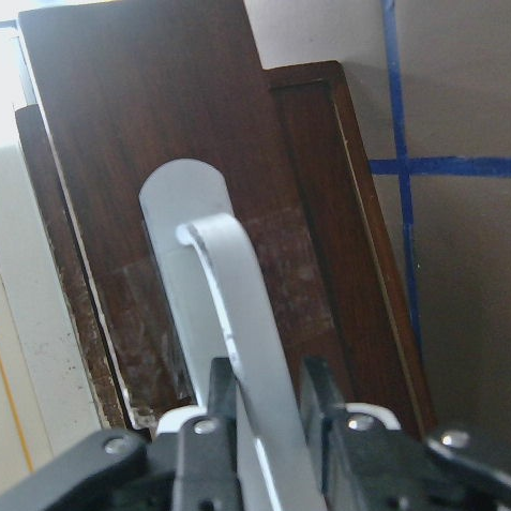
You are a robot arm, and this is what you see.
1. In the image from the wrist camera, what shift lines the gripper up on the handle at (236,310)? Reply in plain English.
1.0 cm left and 2.9 cm up, roughly.
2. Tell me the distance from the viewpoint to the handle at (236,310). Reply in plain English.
Its depth is about 13.2 cm.
